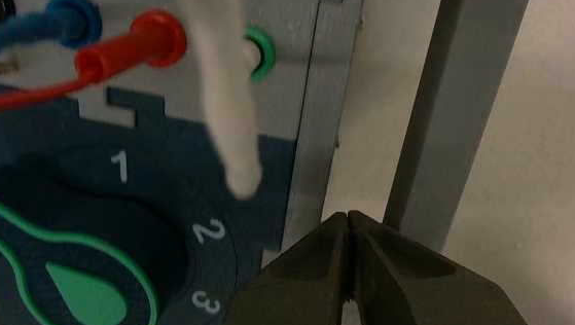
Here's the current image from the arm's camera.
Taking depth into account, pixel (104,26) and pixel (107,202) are 2.0 inches apart.
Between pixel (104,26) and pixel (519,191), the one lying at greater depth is pixel (519,191).
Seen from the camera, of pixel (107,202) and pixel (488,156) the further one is pixel (488,156).
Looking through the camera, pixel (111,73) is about 3.4 inches away.
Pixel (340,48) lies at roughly 4.2 inches from the camera.
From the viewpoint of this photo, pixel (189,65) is 4.5 inches away.
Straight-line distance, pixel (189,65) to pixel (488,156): 5.9 inches.
